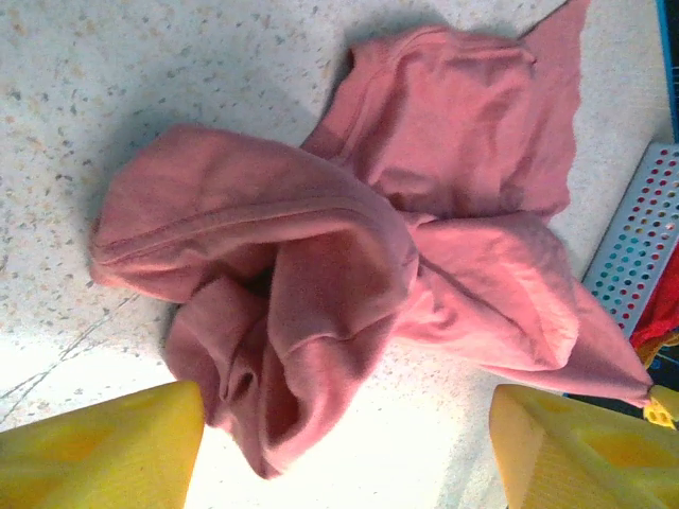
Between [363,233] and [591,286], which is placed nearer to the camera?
[363,233]

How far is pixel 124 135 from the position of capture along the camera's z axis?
0.552 feet

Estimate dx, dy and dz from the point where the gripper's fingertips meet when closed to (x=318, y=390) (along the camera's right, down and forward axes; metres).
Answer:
(-0.008, 0.010, 0.041)

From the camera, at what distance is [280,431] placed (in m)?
0.14

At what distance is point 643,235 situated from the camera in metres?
0.56

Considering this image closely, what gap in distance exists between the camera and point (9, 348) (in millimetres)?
166

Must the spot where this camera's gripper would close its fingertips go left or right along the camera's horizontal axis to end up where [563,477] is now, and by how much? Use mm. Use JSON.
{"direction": "right", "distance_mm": 34}

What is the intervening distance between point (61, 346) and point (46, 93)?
104mm

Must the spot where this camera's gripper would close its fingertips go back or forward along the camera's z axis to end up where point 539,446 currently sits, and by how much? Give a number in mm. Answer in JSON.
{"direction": "back", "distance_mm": 22}

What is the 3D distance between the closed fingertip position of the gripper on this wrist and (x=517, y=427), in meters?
0.04

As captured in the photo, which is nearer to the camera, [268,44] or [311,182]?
[311,182]

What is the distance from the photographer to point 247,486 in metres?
0.28

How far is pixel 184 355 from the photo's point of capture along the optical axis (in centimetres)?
18.9

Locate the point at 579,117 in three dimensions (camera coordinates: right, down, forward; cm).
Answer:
(25.0, -14.3, 42.6)

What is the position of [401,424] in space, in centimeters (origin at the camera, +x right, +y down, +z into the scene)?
(5.9, 16.3, 39.4)

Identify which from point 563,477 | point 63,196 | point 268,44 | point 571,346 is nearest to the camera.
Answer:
point 563,477

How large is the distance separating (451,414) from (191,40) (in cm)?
43.4

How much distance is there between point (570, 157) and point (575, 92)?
0.228 ft

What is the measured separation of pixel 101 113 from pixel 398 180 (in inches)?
6.76

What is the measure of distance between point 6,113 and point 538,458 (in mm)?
188

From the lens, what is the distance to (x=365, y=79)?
0.23 metres

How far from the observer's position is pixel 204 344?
6.64 inches

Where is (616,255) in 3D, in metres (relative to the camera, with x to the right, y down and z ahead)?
(0.392, 0.002, 0.577)

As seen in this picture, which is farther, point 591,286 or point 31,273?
point 591,286

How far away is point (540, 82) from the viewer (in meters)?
0.35

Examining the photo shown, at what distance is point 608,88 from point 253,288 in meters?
0.47

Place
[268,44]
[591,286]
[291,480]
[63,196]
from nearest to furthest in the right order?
1. [63,196]
2. [268,44]
3. [291,480]
4. [591,286]
